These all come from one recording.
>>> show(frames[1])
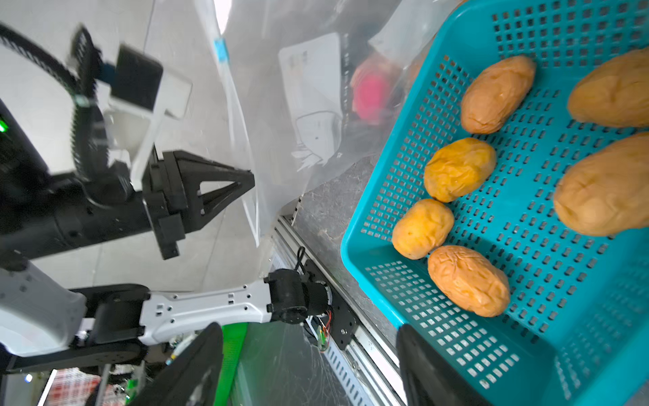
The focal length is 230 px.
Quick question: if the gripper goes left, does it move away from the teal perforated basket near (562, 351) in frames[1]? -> yes
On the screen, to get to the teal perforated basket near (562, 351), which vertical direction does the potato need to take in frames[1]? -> down
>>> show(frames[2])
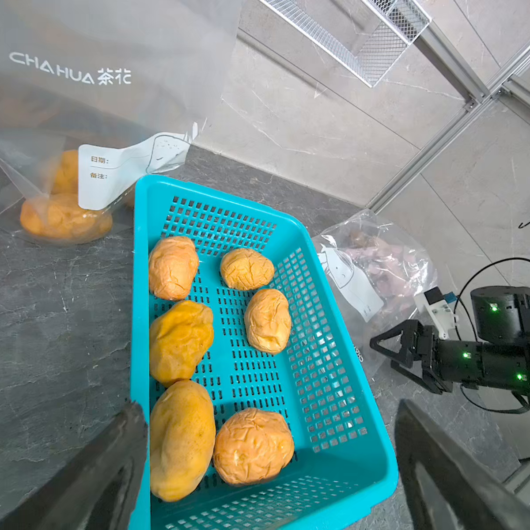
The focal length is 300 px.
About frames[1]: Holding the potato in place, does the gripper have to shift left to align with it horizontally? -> no
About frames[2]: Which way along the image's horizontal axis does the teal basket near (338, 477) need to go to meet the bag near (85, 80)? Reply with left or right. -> left
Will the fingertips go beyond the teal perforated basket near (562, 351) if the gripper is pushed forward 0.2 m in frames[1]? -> yes
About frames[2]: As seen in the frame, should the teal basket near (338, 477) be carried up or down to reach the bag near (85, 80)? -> up
